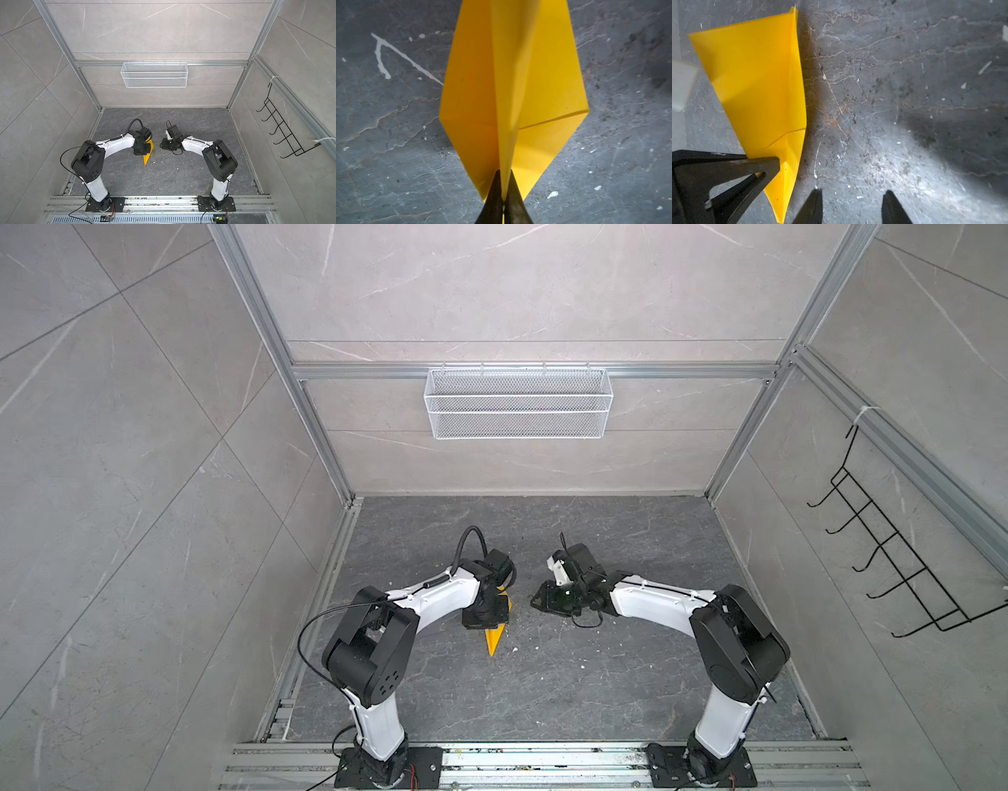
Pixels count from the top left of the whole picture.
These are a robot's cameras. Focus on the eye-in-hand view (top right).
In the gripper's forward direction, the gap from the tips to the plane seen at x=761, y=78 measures 0.083 meters.
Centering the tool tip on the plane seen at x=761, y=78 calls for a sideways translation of 0.075 meters to the left.
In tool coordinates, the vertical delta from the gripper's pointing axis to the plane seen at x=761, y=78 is 0.029 meters up.
